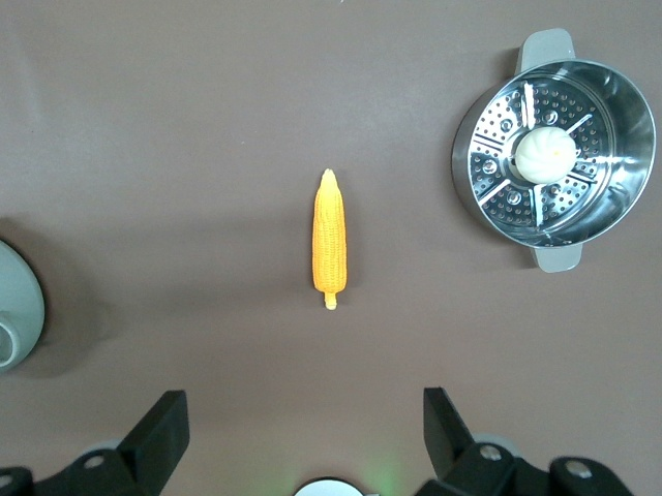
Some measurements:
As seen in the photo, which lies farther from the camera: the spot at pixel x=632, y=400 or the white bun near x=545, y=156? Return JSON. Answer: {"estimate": "spot at pixel x=632, y=400"}
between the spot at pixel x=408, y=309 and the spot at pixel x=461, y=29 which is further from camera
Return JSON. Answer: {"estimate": "spot at pixel x=408, y=309"}
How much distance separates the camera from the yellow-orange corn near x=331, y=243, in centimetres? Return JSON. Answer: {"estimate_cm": 57.1}
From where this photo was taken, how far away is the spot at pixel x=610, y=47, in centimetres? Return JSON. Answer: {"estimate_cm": 54.1}
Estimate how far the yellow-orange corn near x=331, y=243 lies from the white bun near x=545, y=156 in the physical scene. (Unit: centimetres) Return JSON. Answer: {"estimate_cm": 31.5}
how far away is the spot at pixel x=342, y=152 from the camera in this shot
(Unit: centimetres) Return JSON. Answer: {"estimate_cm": 58.1}
